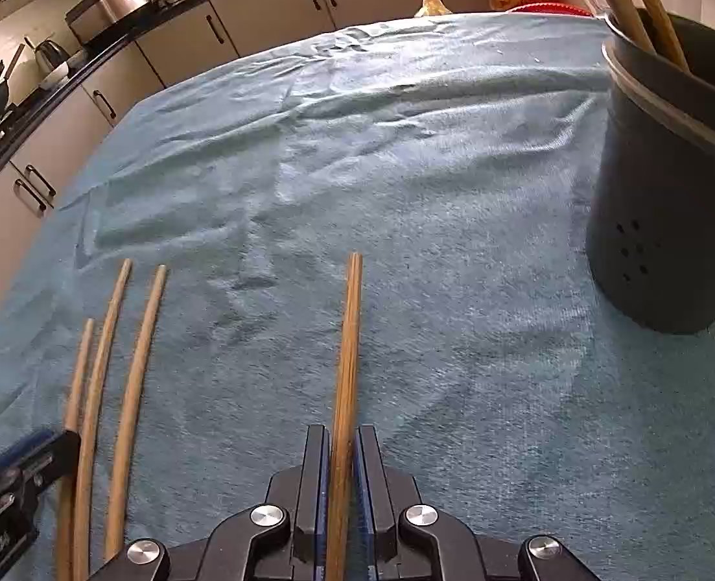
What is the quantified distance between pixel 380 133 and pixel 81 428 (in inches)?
9.50

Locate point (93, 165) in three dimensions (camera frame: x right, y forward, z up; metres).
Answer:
(-0.300, 0.371, 0.154)

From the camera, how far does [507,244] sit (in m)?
0.16

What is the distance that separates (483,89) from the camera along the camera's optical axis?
0.24 meters

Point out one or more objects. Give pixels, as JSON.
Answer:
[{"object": "dark utensil holder", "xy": [692, 223]}]

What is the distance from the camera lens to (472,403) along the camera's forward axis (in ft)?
0.42

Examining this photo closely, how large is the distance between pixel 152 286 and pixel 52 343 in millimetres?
97

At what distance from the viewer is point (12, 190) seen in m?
0.72

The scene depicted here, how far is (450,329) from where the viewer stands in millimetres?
148

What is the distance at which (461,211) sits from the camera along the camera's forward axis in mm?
181

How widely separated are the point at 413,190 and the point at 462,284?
6.3cm

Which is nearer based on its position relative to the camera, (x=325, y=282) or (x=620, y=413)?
(x=620, y=413)

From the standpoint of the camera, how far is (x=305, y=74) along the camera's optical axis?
0.33m

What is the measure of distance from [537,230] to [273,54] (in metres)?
0.37

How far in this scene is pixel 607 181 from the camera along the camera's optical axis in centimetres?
11.8

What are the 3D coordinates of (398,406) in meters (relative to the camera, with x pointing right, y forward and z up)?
(0.015, 0.135, -0.040)

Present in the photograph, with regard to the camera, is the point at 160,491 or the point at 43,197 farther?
the point at 43,197

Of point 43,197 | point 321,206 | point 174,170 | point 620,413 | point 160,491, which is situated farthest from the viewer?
point 43,197
